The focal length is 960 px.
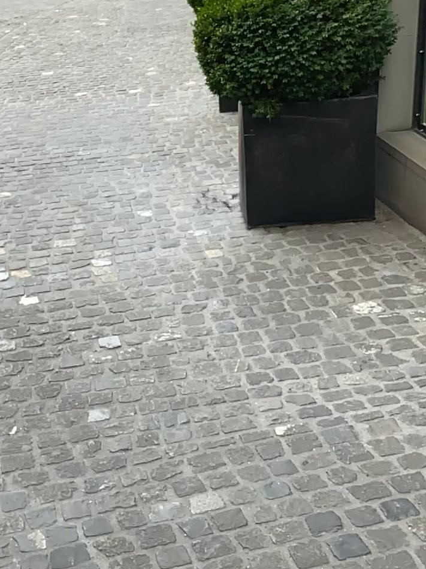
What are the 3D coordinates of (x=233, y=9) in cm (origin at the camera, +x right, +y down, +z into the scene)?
(9, -124, 436)

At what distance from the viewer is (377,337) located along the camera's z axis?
3.43 metres

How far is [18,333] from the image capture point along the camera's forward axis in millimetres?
3682

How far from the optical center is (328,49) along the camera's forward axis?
4.21 metres

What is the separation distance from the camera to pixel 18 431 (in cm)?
301

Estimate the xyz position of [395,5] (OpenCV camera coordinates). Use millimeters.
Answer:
(847, -1303, 4570)

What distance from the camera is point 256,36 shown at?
419 centimetres

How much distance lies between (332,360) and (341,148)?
1.50m

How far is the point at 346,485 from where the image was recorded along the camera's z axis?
104 inches

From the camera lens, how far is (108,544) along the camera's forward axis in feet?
8.07

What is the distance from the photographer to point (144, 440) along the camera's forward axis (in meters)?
2.91

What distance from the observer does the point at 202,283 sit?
13.1 feet

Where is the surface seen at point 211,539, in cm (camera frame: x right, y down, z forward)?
(0, 65, 245)
